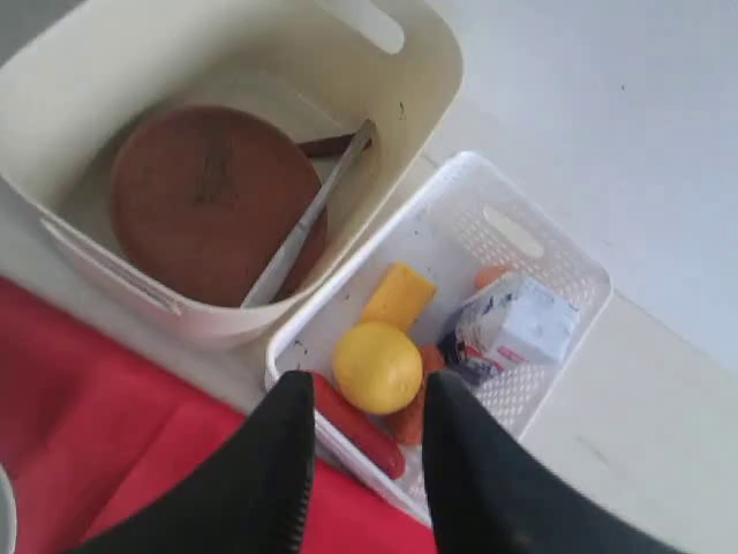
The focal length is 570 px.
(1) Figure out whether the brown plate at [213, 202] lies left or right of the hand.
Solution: left
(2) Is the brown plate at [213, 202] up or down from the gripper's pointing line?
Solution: down
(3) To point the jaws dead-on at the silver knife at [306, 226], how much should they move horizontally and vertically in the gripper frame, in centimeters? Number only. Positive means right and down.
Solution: -4.2, 4.9
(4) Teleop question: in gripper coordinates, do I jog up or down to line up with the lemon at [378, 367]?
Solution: down
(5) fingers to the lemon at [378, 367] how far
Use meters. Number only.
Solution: 0.234
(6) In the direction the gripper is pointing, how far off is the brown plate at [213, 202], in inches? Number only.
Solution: 11.1
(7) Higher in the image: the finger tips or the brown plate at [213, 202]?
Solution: the brown plate at [213, 202]
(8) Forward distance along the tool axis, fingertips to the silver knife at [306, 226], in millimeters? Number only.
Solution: 286
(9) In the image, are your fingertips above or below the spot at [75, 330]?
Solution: below
